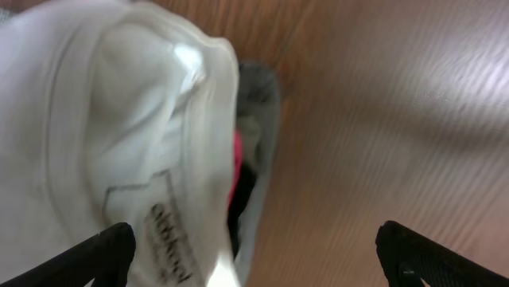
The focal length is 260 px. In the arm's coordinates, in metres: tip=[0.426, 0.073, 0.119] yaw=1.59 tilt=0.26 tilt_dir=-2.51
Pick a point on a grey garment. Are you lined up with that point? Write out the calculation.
Grey garment: pixel (266, 91)
Going straight down, the gripper lands at: (279, 147)
Error right in the picture ≈ -0.009 m
Error up in the picture ≈ 0.047 m
Picture right, in the arm's axes = (cos(yaw), sin(yaw)) = (cos(1.59), sin(1.59)) = (-0.019, 1.000)
Picture up, in the arm's axes = (-sin(yaw), cos(yaw)) = (-1.000, -0.019)
Move = error right × picture right + error up × picture up = -0.009 × (-0.019, 1.000) + 0.047 × (-1.000, -0.019) = (-0.047, -0.010) m
Goal = tip + move = (0.426, 0.073) + (-0.047, -0.010) = (0.379, 0.063) m
Length of the move = √((-0.047)² + (-0.010)²) = 0.048 m
Lined up (within 0.02 m)? 0.048 ≥ 0.02, so no
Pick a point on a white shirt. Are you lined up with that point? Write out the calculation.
White shirt: pixel (119, 119)
Going straight down, the gripper lands at: (279, 147)
Error right in the picture ≈ -0.077 m
Error up in the picture ≈ 0.035 m
Picture right, in the arm's axes = (cos(yaw), sin(yaw)) = (cos(1.59), sin(1.59)) = (-0.019, 1.000)
Picture up, in the arm's axes = (-sin(yaw), cos(yaw)) = (-1.000, -0.019)
Move = error right × picture right + error up × picture up = -0.077 × (-0.019, 1.000) + 0.035 × (-1.000, -0.019) = (-0.034, -0.078) m
Goal = tip + move = (0.426, 0.073) + (-0.034, -0.078) = (0.392, -0.005) m
Length of the move = √((-0.034)² + (-0.078)²) = 0.085 m
Lined up (within 0.02 m)? 0.085 ≥ 0.02, so no
